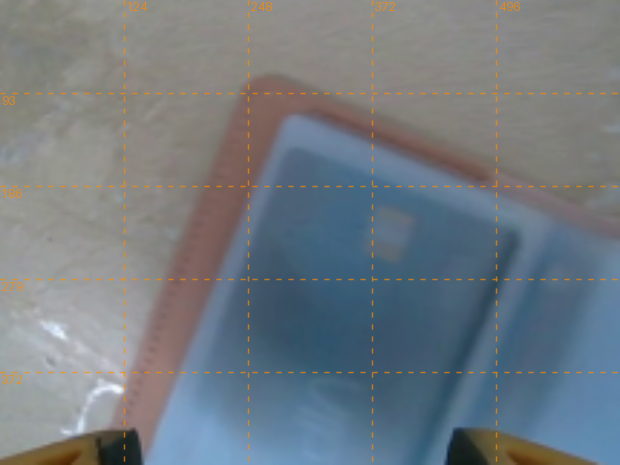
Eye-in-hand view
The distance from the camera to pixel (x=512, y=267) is 12.6 cm.
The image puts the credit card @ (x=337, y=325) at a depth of 13.0 cm.
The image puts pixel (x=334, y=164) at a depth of 13.0 cm.
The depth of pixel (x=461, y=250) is 12.7 cm.
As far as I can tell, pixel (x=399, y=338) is 12.9 cm from the camera.
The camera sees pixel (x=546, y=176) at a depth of 13.4 cm.
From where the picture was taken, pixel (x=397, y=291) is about 12.9 cm away.
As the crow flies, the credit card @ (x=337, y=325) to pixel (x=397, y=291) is 1.5 cm.
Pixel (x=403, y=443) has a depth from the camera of 13.1 cm.
